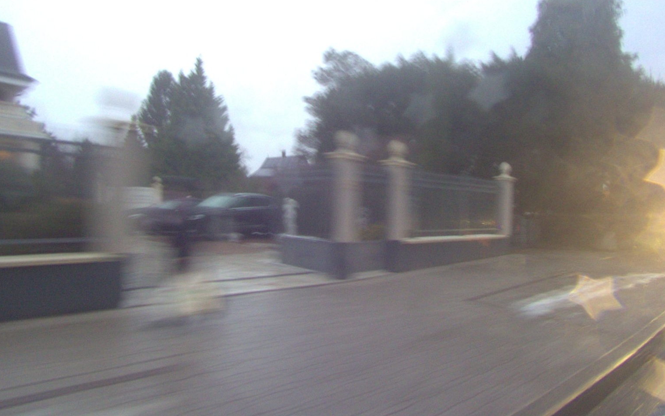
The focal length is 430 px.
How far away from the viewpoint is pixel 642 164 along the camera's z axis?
616 inches

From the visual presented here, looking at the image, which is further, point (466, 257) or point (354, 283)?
point (466, 257)

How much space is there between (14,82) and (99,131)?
1.06m

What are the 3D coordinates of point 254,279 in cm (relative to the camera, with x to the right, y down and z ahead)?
(-141, 124, 765)

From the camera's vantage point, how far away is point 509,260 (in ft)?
38.2

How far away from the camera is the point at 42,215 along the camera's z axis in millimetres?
5284

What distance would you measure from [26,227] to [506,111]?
1499 centimetres

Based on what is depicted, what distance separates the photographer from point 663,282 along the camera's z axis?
382 inches

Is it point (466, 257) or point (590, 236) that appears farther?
point (590, 236)

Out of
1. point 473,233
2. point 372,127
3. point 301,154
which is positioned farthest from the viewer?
point 301,154

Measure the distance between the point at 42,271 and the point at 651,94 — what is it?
22345 millimetres

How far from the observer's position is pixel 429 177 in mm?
12306

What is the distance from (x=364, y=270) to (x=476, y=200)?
6.52m

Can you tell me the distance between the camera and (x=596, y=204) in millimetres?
17644

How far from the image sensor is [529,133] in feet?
50.9

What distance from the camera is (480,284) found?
27.7ft

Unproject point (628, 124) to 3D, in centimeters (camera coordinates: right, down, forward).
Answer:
(1060, -290, 1649)

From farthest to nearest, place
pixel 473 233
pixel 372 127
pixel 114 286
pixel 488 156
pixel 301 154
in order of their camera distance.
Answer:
pixel 301 154
pixel 372 127
pixel 488 156
pixel 473 233
pixel 114 286

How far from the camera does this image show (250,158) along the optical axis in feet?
253

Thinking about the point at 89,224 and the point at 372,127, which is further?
the point at 372,127

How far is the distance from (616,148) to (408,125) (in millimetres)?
7231

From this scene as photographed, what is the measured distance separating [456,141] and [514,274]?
8.67 m

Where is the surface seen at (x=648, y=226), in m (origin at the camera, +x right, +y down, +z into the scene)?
(11.67, 0.66, 17.02)
